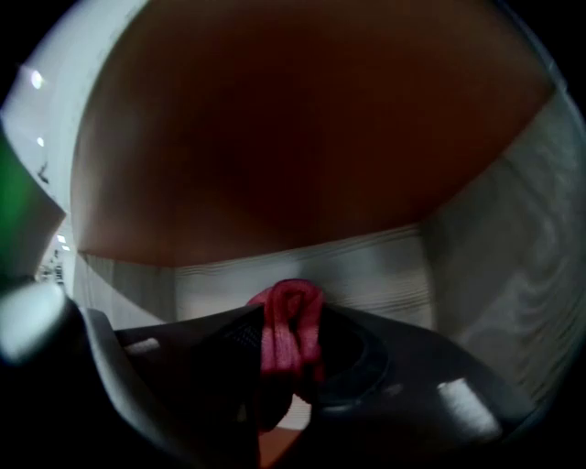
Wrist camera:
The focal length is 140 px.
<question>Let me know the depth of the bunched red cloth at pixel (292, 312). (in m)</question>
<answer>That's 0.091 m.</answer>
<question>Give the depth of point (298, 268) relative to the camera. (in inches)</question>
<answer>Roughly 4.7 in.</answer>
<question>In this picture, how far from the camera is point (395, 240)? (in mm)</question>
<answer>I'd say 105 mm.</answer>
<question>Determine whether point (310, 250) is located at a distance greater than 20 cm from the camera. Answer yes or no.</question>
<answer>no</answer>
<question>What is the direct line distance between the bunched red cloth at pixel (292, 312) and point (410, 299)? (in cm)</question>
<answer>I'd say 9.7 cm.</answer>
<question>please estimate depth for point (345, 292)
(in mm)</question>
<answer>About 104 mm from the camera.</answer>
